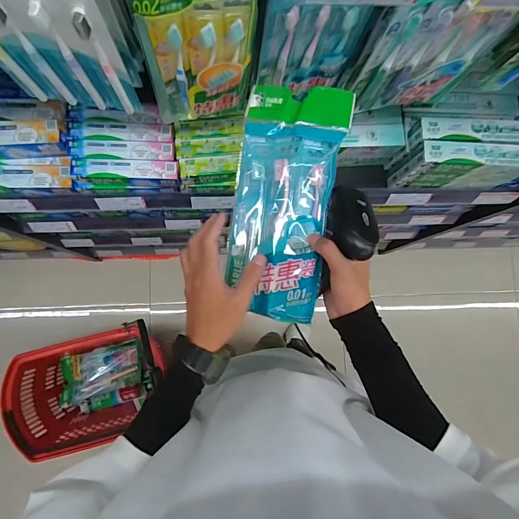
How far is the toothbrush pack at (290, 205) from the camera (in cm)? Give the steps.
Edge pixels: (314, 87), (270, 318)
True span ~ 29.1 cm
Apparent span = sqrt((314 - 270)**2 + (318 - 87)**2) = 235 px
Focal length ~ 350 px
Distance from the camera = focal length * true span / apparent span = 350 * 29.1 / 235 = 43.3 cm
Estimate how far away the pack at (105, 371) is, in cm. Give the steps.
Edge pixels: (62, 387), (142, 368)
True span ~ 27.7 cm
Apparent span = sqrt((142 - 62)**2 + (387 - 368)**2) = 82 px
Distance from the camera = focal length * true span / apparent span = 350 * 27.7 / 82 = 118.2 cm
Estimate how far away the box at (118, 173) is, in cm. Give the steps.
Edge pixels: (71, 173), (178, 173)
True span ~ 19.4 cm
Apparent span = 178 - 71 = 107 px
Distance from the camera = focal length * true span / apparent span = 350 * 19.4 / 107 = 63.5 cm
